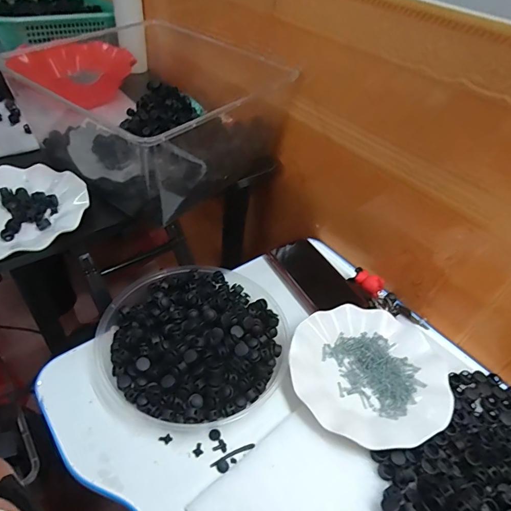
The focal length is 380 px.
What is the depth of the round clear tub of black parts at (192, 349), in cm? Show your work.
Opposite edges: (95, 346), (289, 346)
True size ≈ 24.6 cm
Size in pixels = 289 − 95 = 194 px
Distance = focal length × true size ÷ size in pixels = 380 × 24.6 ÷ 194 = 48.2 cm
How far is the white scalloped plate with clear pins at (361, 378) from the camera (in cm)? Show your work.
Opposite edges: (289, 374), (449, 374)
True size ≈ 19.4 cm
Size in pixels = 449 − 289 = 160 px
Distance = focal length × true size ÷ size in pixels = 380 × 19.4 ÷ 160 = 46.1 cm
